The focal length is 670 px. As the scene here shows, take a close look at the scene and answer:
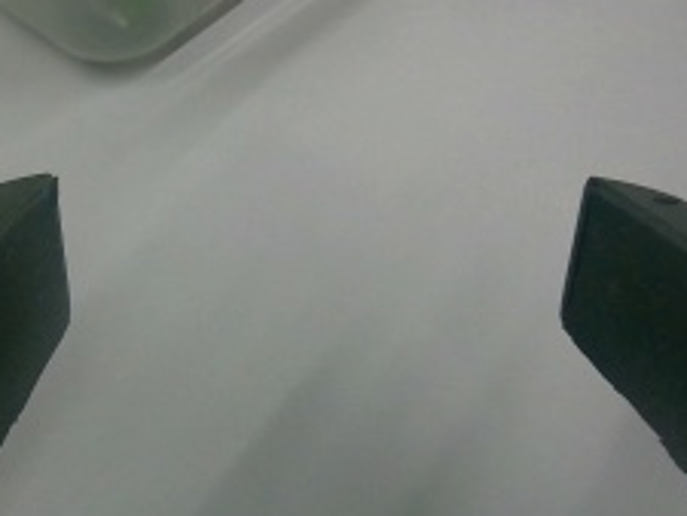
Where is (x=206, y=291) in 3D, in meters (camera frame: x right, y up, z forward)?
(-0.033, -0.008, 0.155)

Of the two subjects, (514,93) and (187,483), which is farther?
(514,93)

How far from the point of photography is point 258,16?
0.210 metres

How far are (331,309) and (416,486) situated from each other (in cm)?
4.2

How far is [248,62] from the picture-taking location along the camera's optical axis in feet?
0.649

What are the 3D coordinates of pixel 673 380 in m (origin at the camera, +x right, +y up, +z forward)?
(0.039, -0.015, 0.085)

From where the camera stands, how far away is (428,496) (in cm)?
13.1

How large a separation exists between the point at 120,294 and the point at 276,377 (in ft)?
0.142

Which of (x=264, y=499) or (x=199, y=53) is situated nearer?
(x=264, y=499)

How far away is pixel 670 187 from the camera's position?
173 millimetres

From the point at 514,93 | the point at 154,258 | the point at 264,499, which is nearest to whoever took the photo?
the point at 264,499

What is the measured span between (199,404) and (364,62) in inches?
4.43

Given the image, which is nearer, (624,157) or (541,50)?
(624,157)

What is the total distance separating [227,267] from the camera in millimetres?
159

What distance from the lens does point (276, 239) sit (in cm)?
16.3

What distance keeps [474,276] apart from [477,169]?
33mm

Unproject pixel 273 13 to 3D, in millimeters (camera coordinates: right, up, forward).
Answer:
(-23, 79, 210)

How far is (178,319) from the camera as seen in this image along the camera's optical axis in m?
0.151

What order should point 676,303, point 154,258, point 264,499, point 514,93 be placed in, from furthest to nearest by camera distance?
point 514,93 → point 154,258 → point 264,499 → point 676,303

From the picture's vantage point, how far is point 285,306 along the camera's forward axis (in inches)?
6.03

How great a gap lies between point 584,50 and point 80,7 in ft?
0.474

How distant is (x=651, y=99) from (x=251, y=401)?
136 mm

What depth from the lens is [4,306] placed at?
0.082 metres
